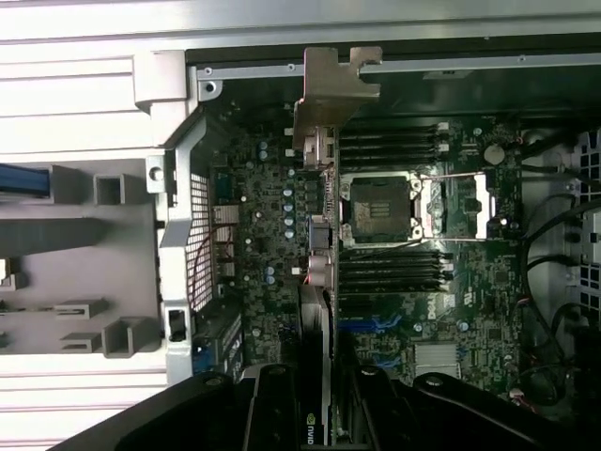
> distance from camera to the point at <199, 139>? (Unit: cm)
23.9 centimeters.
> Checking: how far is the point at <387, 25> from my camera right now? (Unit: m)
0.380 meters.
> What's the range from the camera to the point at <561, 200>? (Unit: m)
0.372 meters.
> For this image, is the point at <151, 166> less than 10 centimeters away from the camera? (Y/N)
N.
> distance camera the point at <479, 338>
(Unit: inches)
14.7 inches.
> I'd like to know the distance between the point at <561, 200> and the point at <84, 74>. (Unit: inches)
20.3 inches.
